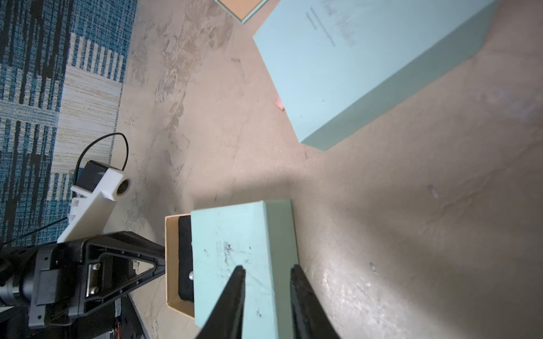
What's the camera's distance to the spot at pixel (454, 46), in centimetres? Number only.
8.9
What's the additional depth of the spot at pixel (38, 103) compared with the spot at pixel (163, 58), in centimetres? Number only.
9.4
what depth is the spot at pixel (165, 95) at
(in centimetres) Number only.
32.4
What's the z-distance of the spot at pixel (101, 267) from the camera, in centimetres? Number only.
20.1
camera to the spot at pixel (155, 16) distance pls
(in centimetres) Number only.
38.3
Depth to the spot at pixel (497, 78), please. (in centimetres) Number only.
9.6
